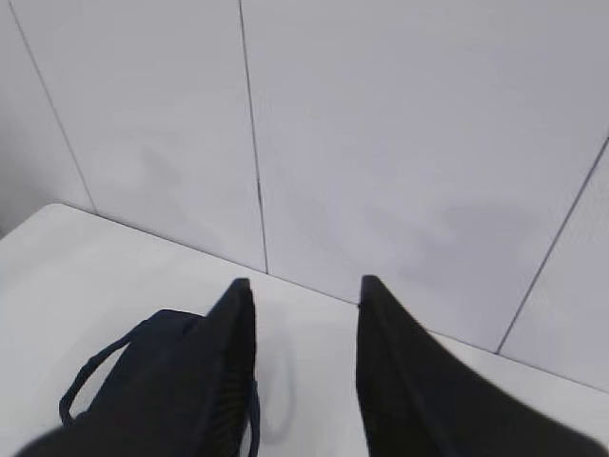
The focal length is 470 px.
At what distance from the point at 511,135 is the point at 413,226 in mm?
164

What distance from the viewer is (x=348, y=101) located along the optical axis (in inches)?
19.22

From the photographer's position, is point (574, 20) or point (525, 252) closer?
point (574, 20)

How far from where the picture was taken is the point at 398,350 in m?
0.083

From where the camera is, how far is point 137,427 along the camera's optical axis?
6.1 centimetres

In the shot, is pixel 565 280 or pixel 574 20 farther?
pixel 565 280

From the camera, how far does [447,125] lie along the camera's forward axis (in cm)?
45.9

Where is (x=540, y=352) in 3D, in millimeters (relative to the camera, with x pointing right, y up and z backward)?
(307, -186, -618)

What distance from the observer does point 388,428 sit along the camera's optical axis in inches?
3.28

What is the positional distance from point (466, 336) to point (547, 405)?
4.98 inches

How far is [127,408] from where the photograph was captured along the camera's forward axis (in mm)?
67

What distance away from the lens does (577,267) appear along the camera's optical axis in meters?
0.508

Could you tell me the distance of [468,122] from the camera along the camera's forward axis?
44.8 cm

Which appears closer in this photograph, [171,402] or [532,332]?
[171,402]

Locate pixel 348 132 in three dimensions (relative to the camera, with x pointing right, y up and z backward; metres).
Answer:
(0.046, 0.086, -0.514)

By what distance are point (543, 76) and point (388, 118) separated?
0.144m

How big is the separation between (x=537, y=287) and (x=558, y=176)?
0.161 m
